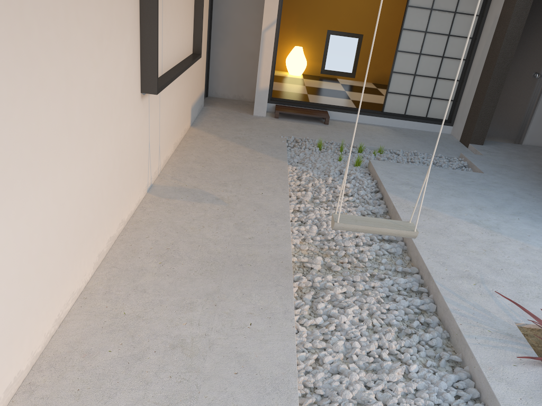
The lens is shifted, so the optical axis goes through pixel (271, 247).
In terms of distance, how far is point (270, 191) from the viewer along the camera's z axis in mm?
3823

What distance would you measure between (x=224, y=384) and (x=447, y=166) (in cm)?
409

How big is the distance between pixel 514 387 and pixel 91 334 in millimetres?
1867

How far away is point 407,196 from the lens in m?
3.92

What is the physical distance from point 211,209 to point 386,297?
4.62 ft

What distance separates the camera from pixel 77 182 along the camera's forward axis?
6.97 feet

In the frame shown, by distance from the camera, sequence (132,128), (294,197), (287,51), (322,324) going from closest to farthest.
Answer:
(322,324)
(132,128)
(294,197)
(287,51)

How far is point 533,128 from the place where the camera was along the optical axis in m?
6.02

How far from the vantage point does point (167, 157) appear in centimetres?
412

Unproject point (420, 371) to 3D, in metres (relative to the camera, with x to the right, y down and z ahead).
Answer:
(0.69, 0.58, 2.16)

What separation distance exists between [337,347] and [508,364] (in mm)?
781

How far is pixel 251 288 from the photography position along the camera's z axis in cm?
256

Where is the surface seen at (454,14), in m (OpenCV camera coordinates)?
(2.28, -2.90, 5.82)

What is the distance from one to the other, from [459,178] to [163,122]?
9.22 ft

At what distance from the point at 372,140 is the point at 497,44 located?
5.77ft

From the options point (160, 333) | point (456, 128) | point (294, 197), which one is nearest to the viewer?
point (160, 333)

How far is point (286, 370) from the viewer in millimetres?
2034

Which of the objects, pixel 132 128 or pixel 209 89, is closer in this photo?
pixel 132 128

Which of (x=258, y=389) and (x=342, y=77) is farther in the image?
(x=342, y=77)

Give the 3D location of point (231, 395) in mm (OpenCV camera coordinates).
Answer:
(-160, 595, 1874)

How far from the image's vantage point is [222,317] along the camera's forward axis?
7.56 ft

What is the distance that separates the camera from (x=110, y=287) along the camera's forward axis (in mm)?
2406
